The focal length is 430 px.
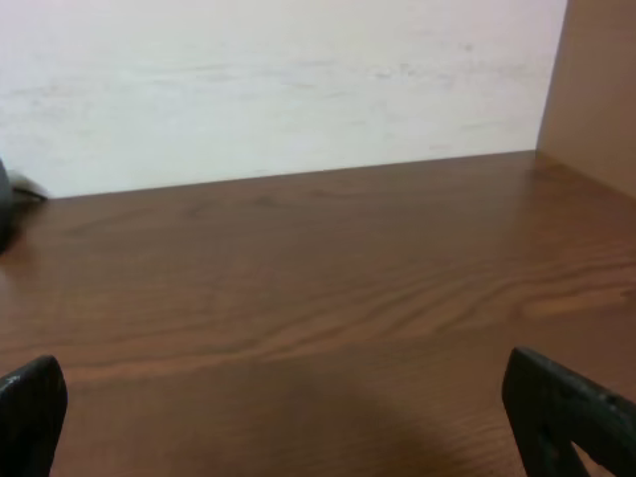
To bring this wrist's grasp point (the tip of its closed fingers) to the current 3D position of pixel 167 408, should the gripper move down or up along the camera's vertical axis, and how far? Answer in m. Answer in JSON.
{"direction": "down", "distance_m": 0.080}

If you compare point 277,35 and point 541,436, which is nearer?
point 541,436

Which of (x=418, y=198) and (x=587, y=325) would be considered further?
(x=418, y=198)

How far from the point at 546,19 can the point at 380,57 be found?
24.0cm

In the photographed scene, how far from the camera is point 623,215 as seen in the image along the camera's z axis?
1.751 ft

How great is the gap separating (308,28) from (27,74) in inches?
13.55

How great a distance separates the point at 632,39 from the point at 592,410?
633mm

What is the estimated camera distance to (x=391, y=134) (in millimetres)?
639

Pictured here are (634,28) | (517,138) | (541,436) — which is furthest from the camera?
(517,138)

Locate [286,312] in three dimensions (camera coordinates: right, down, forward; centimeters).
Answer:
(-2.7, 6.3, 36.8)

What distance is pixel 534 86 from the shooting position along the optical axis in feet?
2.174

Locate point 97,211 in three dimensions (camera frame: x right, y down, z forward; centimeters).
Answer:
(-28.1, -3.4, 52.1)

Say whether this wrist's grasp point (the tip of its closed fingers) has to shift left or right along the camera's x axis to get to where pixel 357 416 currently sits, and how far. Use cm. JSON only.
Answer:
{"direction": "right", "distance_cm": 3.4}

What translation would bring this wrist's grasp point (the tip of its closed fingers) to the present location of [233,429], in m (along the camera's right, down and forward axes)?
(-0.044, 0.087, 0.174)

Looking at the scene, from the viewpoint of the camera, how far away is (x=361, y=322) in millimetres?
360

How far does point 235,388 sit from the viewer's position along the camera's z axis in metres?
0.296

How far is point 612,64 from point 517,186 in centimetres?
18.4

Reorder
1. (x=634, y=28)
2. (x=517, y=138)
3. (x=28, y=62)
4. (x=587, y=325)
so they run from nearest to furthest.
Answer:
1. (x=587, y=325)
2. (x=28, y=62)
3. (x=634, y=28)
4. (x=517, y=138)

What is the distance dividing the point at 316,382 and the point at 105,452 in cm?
14.2

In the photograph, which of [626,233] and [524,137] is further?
[524,137]

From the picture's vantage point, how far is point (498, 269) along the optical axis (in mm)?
431

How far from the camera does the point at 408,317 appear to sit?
1.203 ft

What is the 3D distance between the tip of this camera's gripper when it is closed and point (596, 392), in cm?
5.9

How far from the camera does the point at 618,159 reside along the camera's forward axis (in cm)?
58.5

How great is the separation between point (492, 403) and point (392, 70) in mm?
450

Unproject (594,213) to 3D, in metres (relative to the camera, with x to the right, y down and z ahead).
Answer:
(0.321, -0.029, 0.532)

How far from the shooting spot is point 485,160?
0.676 meters
